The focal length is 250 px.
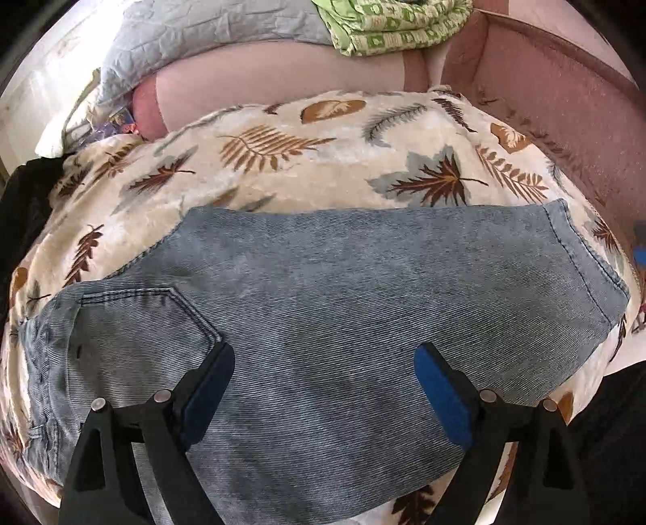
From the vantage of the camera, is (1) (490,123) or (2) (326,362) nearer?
(2) (326,362)

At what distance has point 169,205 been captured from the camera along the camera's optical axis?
0.243 metres

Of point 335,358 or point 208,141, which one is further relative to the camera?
point 208,141

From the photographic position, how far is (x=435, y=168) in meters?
0.260

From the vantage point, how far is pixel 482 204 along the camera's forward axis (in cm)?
22.1

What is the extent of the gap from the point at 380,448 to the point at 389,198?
0.701 feet

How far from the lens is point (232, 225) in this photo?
0.637 ft

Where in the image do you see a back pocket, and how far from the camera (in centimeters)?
(141, 323), 14.6 centimeters

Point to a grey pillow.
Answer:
(194, 32)

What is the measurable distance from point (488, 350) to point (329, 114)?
0.413 m

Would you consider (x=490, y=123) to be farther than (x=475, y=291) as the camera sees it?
Yes

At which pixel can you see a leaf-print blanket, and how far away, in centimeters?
(282,161), 27.3 centimeters

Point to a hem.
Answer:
(582,258)

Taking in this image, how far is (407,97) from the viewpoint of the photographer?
429 mm

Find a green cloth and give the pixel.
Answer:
[387,24]

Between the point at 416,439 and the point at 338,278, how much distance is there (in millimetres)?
117

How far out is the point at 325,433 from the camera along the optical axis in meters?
0.115

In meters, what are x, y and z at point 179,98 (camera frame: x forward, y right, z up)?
(0.387, -0.326, 0.412)

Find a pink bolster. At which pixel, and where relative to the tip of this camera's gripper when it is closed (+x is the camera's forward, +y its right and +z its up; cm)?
[263,84], offset (29.3, -13.2, 47.0)

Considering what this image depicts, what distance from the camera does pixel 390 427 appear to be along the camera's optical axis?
0.115 m

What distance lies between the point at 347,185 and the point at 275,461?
24.3 cm

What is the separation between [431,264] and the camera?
0.176 m

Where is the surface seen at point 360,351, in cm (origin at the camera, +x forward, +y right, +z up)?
(14.2, 2.3, -4.4)
